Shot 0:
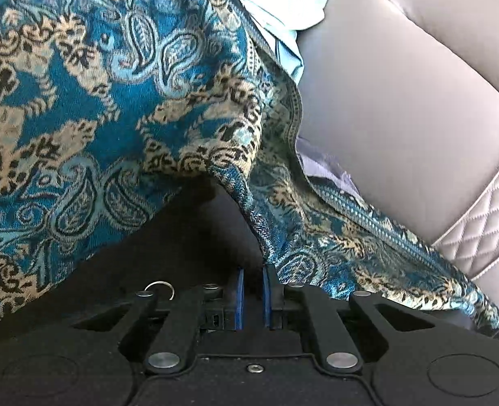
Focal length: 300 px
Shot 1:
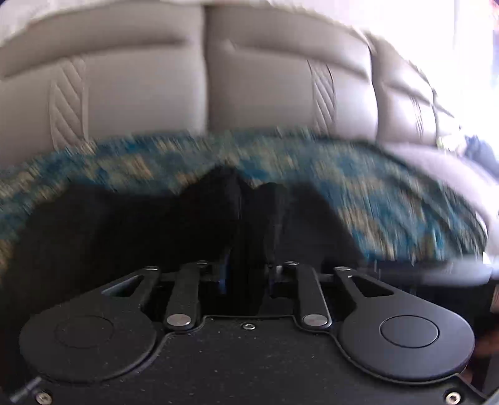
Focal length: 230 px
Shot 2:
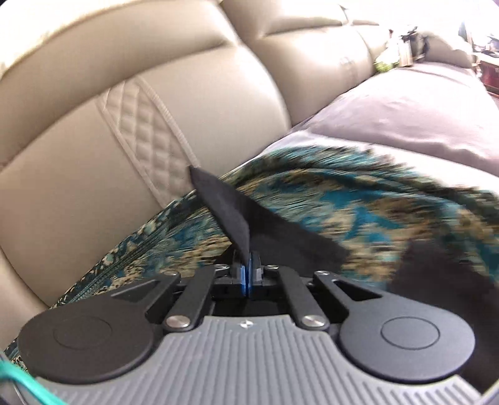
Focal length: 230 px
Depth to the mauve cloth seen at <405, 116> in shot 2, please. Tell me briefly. Somewhere near 41.1cm.
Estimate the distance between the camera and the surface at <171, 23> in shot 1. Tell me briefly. 43.1cm from the camera.
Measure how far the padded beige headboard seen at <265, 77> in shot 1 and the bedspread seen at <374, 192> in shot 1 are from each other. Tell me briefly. About 39.4cm apart.
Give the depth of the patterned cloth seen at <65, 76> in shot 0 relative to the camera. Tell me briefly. Approximately 15.8cm.
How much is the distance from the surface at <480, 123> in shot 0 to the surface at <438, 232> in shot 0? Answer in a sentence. The distance is about 14.8cm.
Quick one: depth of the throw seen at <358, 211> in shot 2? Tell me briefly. 23.1cm.
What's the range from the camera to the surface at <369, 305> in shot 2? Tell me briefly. Approximately 5.9cm.
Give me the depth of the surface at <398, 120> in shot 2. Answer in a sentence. The surface at <398, 120> in shot 2 sits about 41.1cm away.
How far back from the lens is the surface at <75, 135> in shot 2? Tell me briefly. 27.4cm or so.
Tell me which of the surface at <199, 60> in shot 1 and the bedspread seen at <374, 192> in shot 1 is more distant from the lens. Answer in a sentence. It would be the surface at <199, 60> in shot 1.
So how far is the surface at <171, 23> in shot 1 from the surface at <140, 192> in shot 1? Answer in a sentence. I get 44.9cm.
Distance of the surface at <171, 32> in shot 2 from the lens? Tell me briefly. 36.0cm, roughly.
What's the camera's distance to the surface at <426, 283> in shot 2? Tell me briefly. Looks like 13.6cm.
